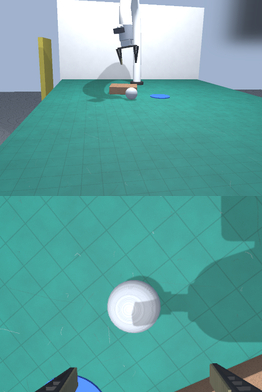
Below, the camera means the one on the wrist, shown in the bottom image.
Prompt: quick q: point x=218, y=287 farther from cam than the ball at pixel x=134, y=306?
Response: yes

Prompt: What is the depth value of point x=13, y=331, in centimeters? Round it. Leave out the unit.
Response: 33

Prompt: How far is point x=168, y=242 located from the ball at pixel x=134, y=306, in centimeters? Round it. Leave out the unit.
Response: 9

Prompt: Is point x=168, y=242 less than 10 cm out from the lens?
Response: no

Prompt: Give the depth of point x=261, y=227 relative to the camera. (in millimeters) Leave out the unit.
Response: 270

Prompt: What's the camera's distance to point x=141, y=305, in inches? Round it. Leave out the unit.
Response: 10

